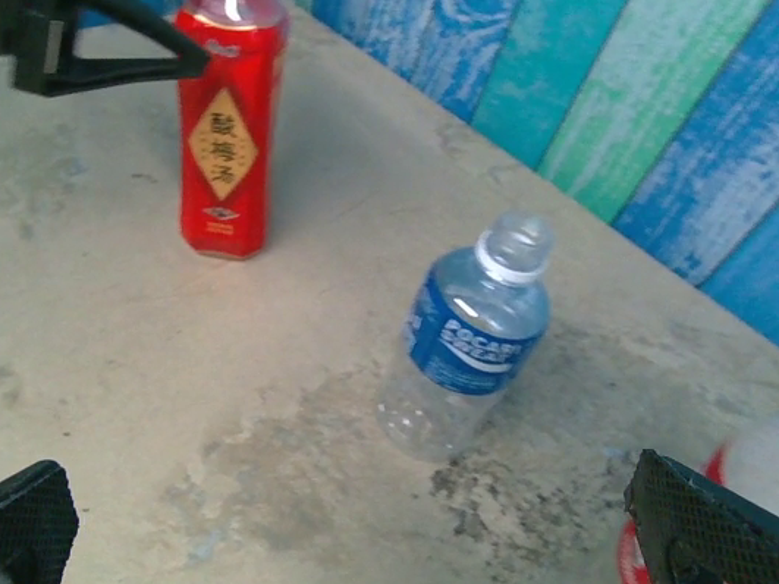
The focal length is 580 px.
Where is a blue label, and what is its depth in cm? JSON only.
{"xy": [464, 358], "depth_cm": 27.0}
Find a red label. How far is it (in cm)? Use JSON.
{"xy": [627, 552], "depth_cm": 20.8}
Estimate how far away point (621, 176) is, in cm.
53.3
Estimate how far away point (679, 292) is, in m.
0.49
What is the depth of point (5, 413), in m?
0.32
